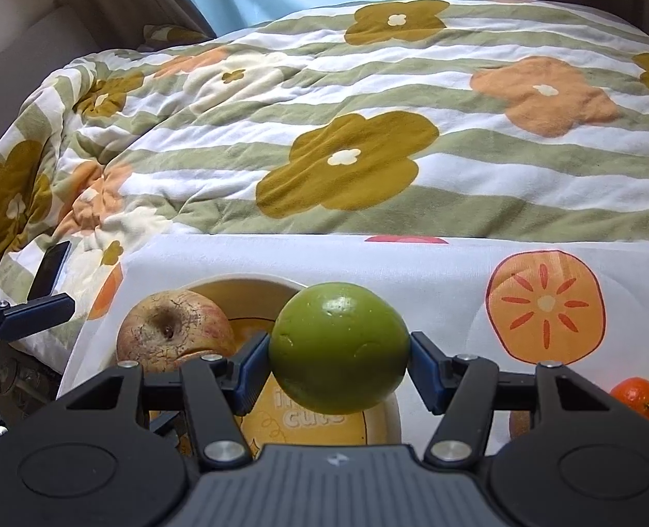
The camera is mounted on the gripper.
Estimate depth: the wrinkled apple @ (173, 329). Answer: approximately 197 mm
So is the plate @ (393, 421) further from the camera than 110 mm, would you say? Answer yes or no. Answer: yes
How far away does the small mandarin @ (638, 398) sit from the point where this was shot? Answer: approximately 141 mm
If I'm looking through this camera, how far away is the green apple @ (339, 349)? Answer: approximately 119 mm
